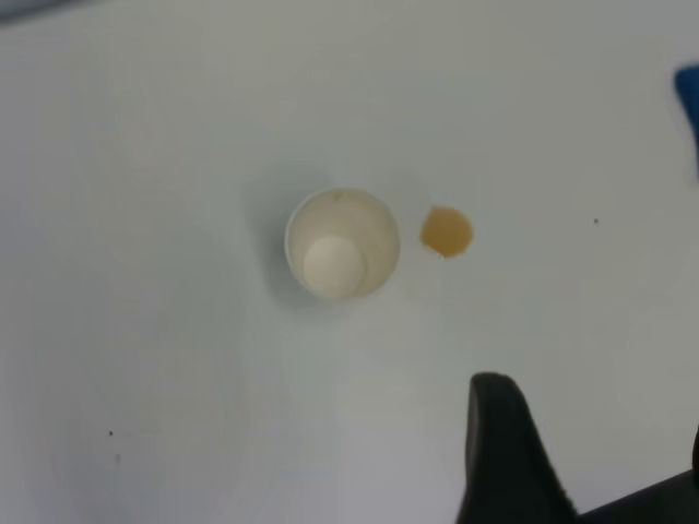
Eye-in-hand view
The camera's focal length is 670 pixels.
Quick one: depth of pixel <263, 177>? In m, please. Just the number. 0.625
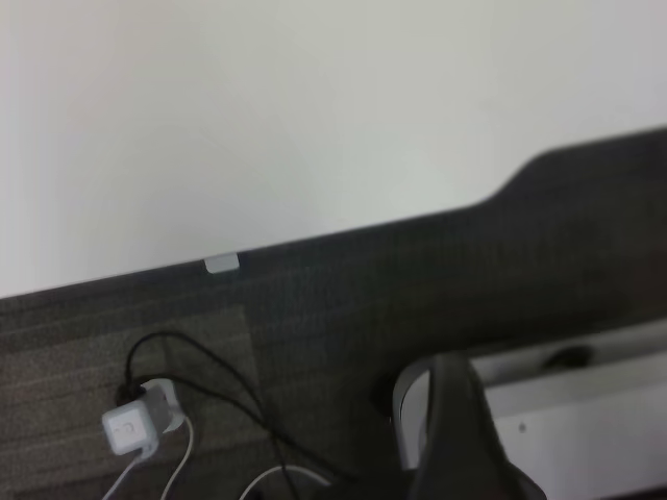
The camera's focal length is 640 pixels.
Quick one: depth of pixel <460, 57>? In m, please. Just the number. 0.426
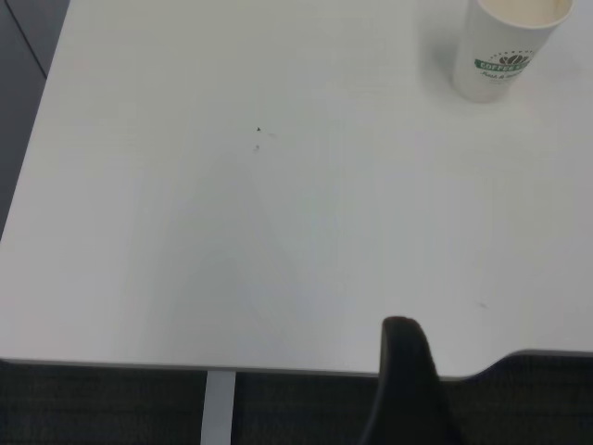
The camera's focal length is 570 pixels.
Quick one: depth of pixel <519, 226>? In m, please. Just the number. 0.530
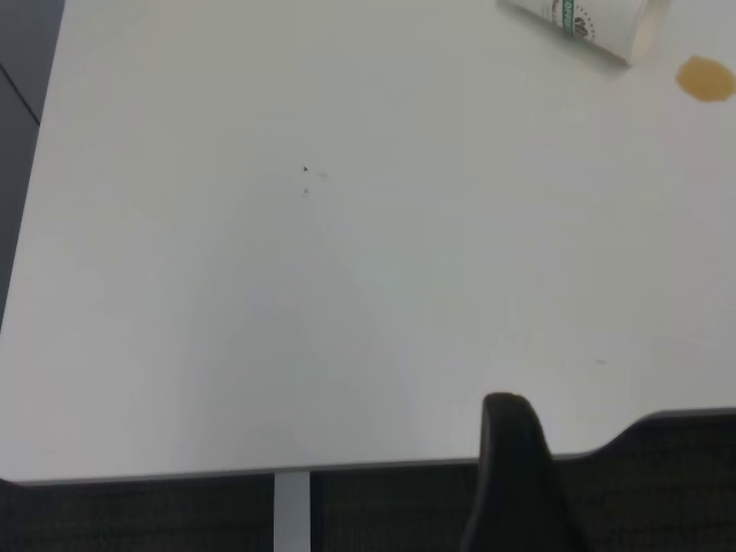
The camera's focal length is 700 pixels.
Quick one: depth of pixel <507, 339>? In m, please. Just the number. 0.503
